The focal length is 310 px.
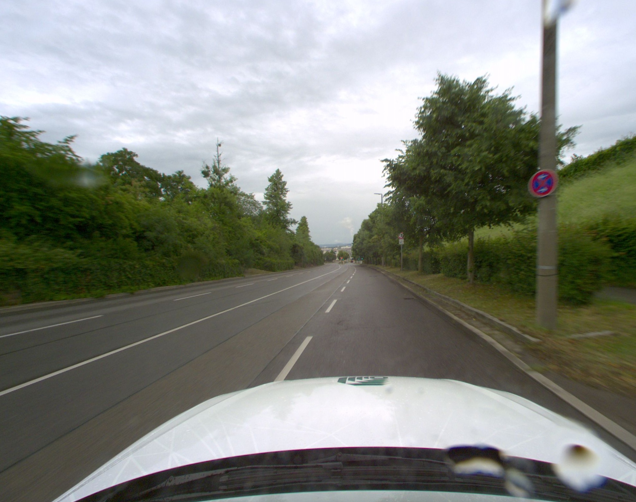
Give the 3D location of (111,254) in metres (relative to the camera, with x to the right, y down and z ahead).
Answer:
(-9.52, 0.18, 16.03)

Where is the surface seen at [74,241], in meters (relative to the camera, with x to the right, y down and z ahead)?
(-10.85, -0.39, 15.64)

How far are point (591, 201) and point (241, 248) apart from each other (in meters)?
28.5

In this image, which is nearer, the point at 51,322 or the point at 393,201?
the point at 51,322

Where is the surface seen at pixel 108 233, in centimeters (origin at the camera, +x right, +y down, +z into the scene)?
(-967, -79, 1608)

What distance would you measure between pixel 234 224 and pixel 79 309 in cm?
2501

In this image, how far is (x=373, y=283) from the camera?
1931 centimetres

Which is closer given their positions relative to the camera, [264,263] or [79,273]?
[79,273]

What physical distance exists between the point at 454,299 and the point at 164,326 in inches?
300

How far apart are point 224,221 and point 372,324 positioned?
98.0 ft

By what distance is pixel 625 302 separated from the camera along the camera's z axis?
16.8 ft

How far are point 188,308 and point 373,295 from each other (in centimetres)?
690

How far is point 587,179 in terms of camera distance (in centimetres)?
2028

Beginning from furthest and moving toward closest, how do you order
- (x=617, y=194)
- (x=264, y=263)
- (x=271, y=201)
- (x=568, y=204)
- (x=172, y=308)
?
(x=271, y=201) > (x=264, y=263) > (x=568, y=204) > (x=617, y=194) > (x=172, y=308)

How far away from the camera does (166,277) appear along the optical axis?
19.2 m

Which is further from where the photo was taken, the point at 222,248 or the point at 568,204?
the point at 222,248

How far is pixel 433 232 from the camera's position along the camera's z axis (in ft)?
66.6

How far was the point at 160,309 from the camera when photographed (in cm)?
1080

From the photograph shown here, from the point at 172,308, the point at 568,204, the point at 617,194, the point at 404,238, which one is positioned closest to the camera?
the point at 172,308

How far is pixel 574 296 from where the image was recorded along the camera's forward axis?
18.6 feet

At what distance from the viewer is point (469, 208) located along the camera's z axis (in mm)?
10297

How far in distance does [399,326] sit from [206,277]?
19427 millimetres

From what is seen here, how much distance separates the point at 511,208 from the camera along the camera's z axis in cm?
883
